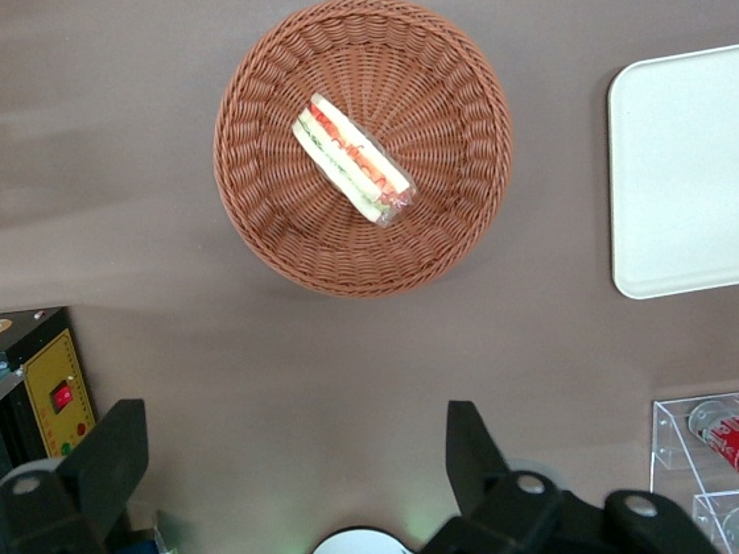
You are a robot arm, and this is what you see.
How far do I shift left or right to line up with the round reddish-brown wicker basket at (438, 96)?
a. 4.6 inches left
b. 4.6 inches right
Answer:
b
Compute the distance along the gripper's forward axis from the finger tips to the round reddish-brown wicker basket.
a. 15.4 inches
b. 7.8 inches
Answer:
a
Looking at the wrist camera feed, what's the up/down separation between the round reddish-brown wicker basket and the gripper's pointing line?
a. 5.6 inches up
b. 5.6 inches down
Answer:
a
